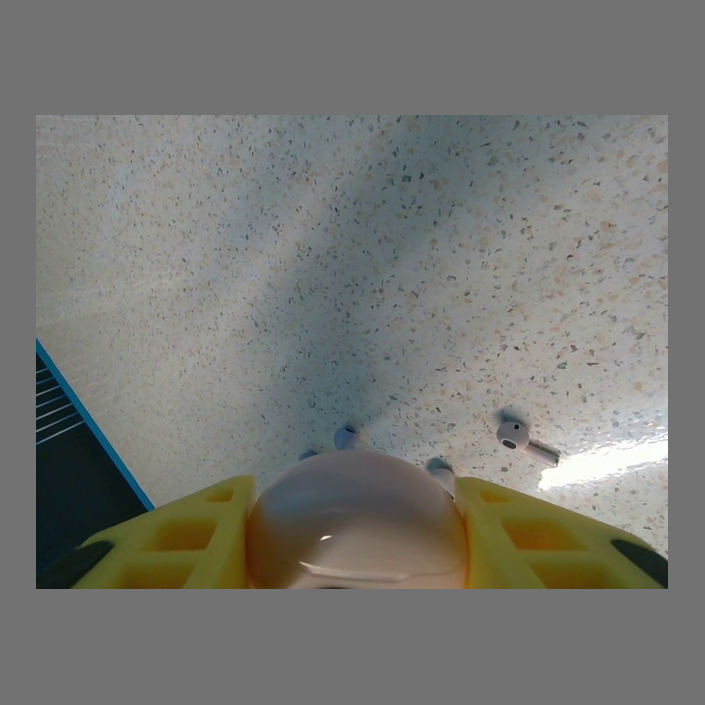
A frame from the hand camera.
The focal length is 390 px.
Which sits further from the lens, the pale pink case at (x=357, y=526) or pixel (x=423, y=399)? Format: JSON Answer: {"estimate": "pixel (x=423, y=399)"}
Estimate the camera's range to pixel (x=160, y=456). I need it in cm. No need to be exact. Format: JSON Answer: {"estimate_cm": 50}
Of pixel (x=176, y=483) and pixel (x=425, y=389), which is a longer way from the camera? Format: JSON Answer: {"estimate": "pixel (x=176, y=483)"}
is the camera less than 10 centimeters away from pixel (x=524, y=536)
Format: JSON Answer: {"estimate": true}
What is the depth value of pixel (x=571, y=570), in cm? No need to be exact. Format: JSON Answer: {"estimate_cm": 6}
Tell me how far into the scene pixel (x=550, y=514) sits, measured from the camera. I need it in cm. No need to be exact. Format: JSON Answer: {"estimate_cm": 7}
